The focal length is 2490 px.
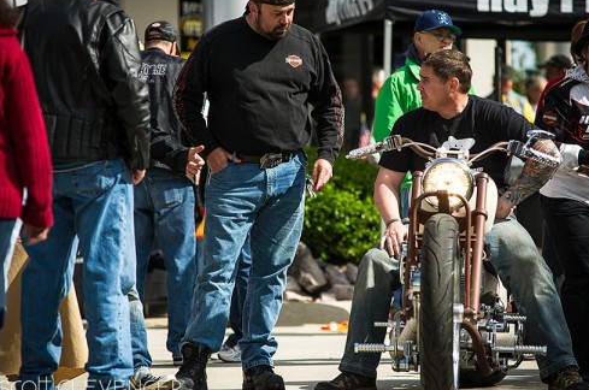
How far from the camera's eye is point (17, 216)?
890cm

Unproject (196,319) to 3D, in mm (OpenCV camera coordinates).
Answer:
(-492, 629, 12559)

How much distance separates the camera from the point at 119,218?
34.0 feet

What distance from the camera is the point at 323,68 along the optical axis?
13107 mm

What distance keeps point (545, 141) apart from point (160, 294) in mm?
8643

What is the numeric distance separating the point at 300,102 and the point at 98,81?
8.89 feet

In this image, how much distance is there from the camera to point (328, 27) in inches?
986

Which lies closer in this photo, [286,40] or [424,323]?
[424,323]

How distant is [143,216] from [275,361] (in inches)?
51.0

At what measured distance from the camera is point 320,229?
845 inches

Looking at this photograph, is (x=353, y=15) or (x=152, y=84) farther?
(x=353, y=15)

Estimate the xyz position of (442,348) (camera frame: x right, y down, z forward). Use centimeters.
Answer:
(61, 64, 1029)

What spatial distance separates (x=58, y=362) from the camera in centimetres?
1071

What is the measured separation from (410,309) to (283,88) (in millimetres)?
1959

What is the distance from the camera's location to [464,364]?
11.4m

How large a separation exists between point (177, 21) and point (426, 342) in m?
22.3

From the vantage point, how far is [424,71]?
39.8ft

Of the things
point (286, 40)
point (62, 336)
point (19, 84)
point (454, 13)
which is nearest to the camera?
point (19, 84)

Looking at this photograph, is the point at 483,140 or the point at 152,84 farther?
the point at 152,84

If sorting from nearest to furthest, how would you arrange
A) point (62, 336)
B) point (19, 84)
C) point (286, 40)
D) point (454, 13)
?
point (19, 84)
point (62, 336)
point (286, 40)
point (454, 13)

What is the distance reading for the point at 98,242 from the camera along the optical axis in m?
10.3

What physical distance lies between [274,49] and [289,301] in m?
7.58

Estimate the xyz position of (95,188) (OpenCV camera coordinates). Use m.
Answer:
(-0.82, -0.03, 10.27)
